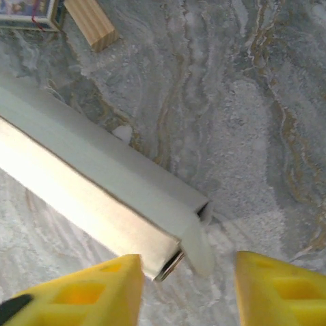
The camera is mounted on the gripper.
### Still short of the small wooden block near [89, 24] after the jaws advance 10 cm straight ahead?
Yes.

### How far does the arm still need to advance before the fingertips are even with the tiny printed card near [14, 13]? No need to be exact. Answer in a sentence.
Measured along the approach axis, the fingertips are short of the tiny printed card near [14, 13] by 24 cm.

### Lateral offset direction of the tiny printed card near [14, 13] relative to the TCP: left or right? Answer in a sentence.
With respect to the fingers, the tiny printed card near [14, 13] is located on the left.

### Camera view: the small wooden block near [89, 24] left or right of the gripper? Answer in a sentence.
Relative to the gripper, the small wooden block near [89, 24] is on the left.

